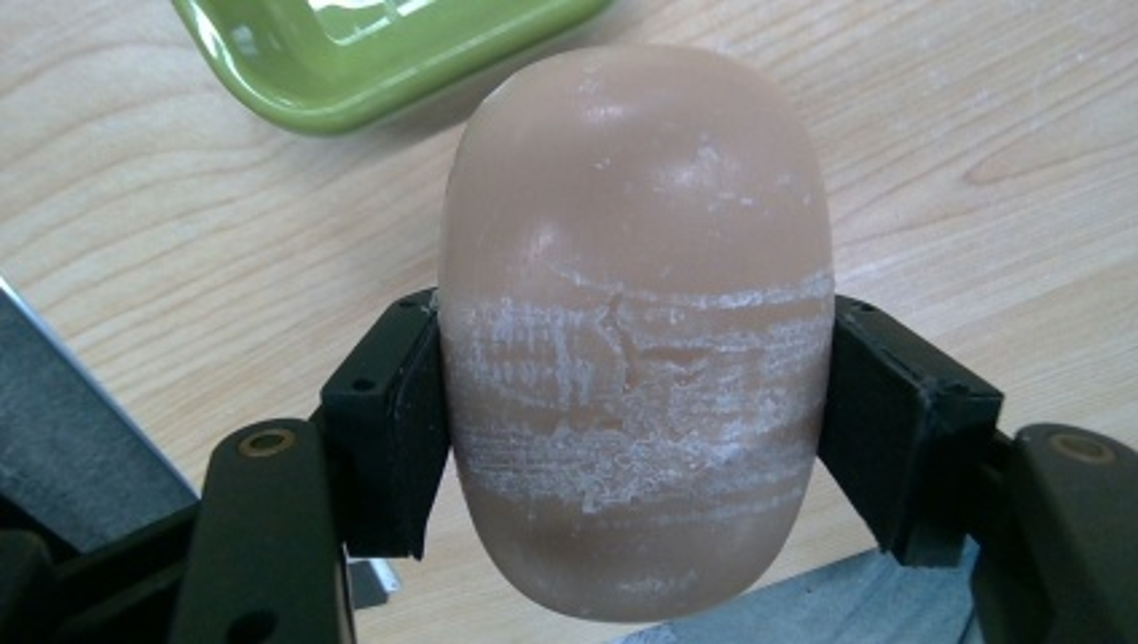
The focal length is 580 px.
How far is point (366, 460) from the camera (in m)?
0.07
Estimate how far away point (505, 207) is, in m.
0.07
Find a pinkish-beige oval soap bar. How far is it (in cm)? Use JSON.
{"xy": [637, 283], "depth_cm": 6.4}
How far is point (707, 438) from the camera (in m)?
0.07
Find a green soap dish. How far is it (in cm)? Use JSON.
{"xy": [326, 63], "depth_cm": 13.8}
